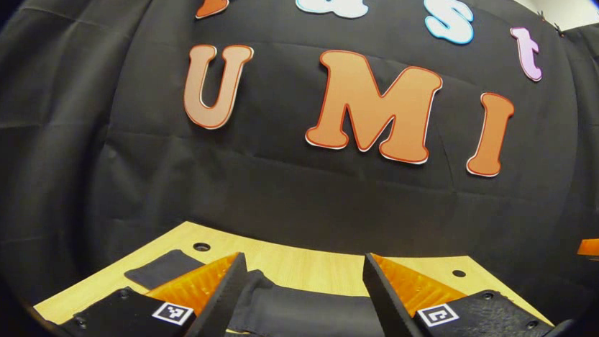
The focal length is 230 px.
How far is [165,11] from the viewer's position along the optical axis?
2.154 feet

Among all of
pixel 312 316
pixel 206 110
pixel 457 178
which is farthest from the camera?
pixel 206 110

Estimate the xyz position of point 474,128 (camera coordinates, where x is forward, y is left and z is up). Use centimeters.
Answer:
(58.4, -57.1, 14.1)

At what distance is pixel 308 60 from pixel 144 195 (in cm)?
90.2

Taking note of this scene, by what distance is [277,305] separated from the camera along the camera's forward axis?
0.454 metres

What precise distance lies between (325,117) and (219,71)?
17.07 inches

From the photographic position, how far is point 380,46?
0.605 meters

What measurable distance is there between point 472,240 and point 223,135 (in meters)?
1.020

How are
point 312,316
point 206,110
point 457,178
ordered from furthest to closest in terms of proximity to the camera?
point 206,110 → point 457,178 → point 312,316

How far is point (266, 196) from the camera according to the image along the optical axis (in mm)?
782

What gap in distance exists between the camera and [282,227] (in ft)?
2.653

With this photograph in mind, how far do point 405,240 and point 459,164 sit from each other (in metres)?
0.355

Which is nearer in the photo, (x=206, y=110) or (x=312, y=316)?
(x=312, y=316)

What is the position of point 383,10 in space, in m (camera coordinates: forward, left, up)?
(0.568, -0.284, 0.607)

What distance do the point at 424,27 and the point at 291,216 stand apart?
883 millimetres

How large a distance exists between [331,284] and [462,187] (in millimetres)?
552

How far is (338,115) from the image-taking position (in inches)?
26.28

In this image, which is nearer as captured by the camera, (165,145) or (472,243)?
(472,243)

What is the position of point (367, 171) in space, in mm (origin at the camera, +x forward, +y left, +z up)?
(710, -215, -10)

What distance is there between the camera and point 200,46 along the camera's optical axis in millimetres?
703

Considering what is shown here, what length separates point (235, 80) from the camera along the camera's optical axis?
70.5 cm

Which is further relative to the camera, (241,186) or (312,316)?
(241,186)

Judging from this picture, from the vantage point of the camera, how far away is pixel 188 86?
0.741 metres
